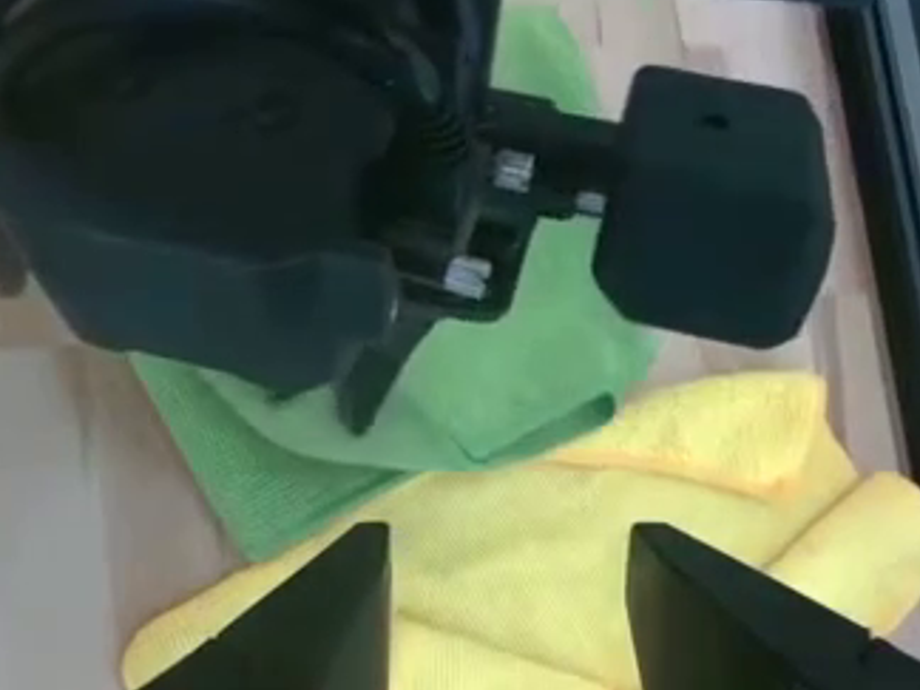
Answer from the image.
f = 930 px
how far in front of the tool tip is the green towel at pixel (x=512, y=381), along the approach Around 21.6 centimeters to go.
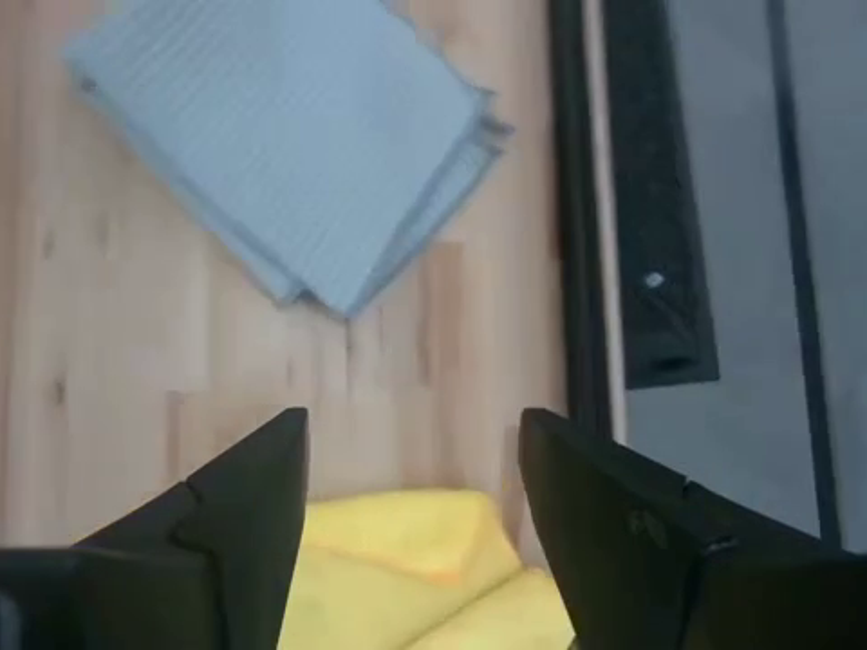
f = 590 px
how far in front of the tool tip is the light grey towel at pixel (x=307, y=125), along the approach Around 27.5 centimeters to go.
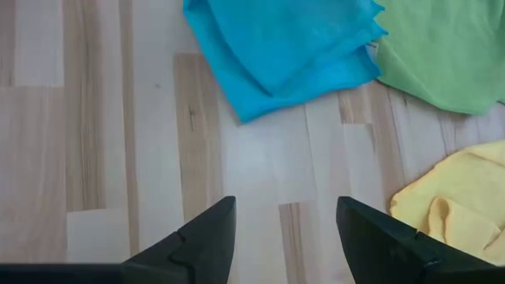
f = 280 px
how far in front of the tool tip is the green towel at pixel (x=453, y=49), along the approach Around 33.1 centimeters to go.
